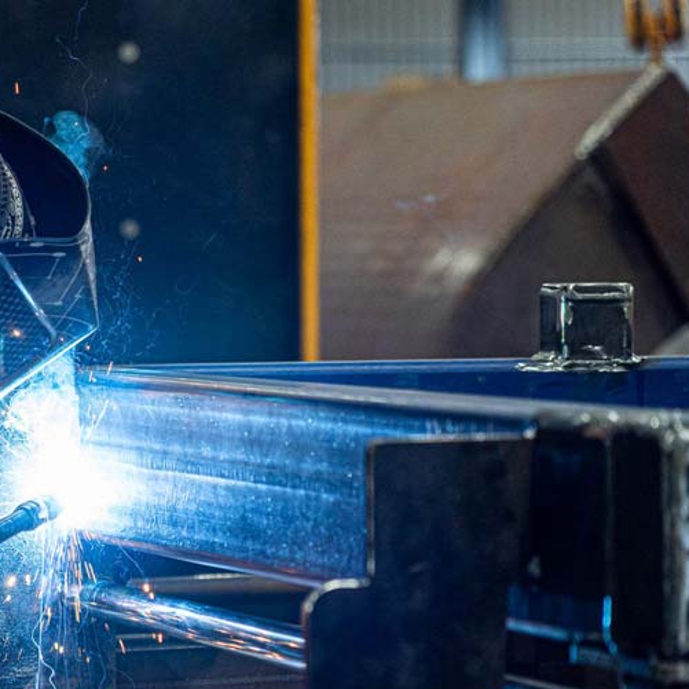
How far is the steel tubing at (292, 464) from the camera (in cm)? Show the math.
Edge pixels: (89, 373), (513, 436)
Actual size ≈ 36.8 cm
Size in pixels = sqrt((513 - 89)^2 + (436 - 373)^2) = 429 px
Focal length ≈ 3840 px
Distance = focal length * actual size / size in pixels = 3840 * 36.8 / 429 = 329.4 cm
